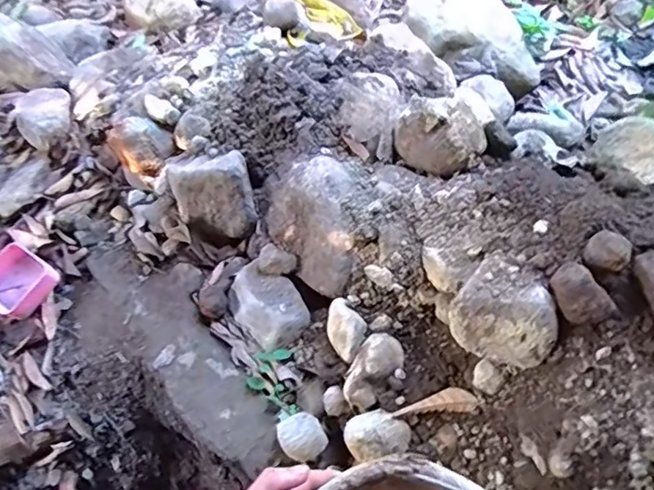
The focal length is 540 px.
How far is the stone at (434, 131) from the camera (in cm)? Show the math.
Opposite edges: (393, 136), (485, 136)
Actual span: about 14.7 cm
Apparent span = 485 - 393 = 92 px
Distance from the camera = focal length * actual span / apparent span = 540 * 14.7 / 92 = 86.3 cm
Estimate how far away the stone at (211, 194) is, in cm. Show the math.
Opposite edges: (205, 155), (223, 237)
Actual span: about 15.0 cm
Apparent span = sqrt((223 - 205)^2 + (237 - 155)^2) = 84 px
Distance from the camera = focal length * actual span / apparent span = 540 * 15.0 / 84 = 96.4 cm
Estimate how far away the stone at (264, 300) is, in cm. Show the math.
Opposite edges: (236, 275), (300, 336)
Actual span: about 15.1 cm
Apparent span = sqrt((300 - 236)^2 + (336 - 275)^2) = 88 px
Distance from the camera = focal length * actual span / apparent span = 540 * 15.1 / 88 = 92.7 cm
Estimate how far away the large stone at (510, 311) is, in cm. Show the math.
Opposite edges: (460, 288), (553, 347)
Actual span: about 13.9 cm
Apparent span = sqrt((553 - 460)^2 + (347 - 288)^2) = 110 px
Distance from the camera = focal length * actual span / apparent span = 540 * 13.9 / 110 = 68.2 cm
